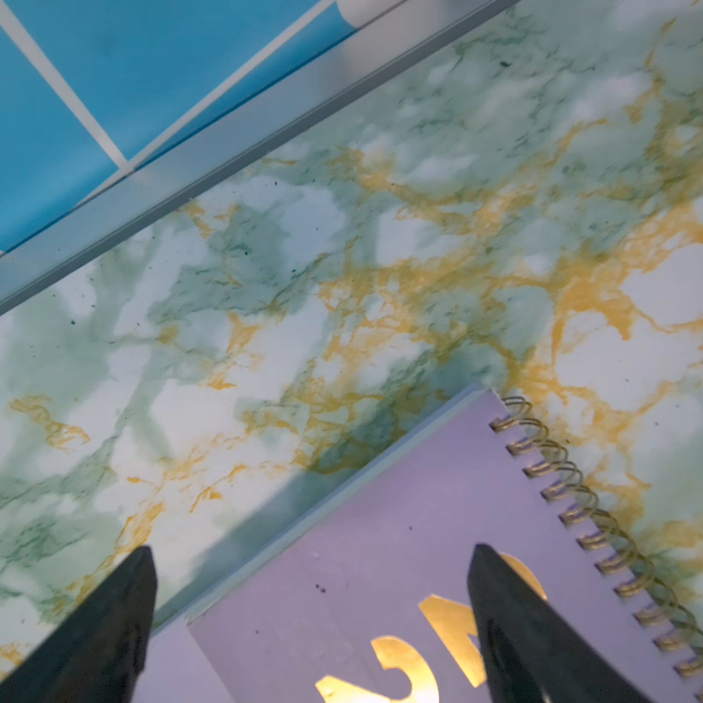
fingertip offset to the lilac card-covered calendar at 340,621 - 0.5 inches to the right / 2.5 inches down / 1.0 inches forward
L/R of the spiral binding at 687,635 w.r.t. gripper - Right
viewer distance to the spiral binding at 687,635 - 5.1 inches
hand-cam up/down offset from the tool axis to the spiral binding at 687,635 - 2.0 inches down
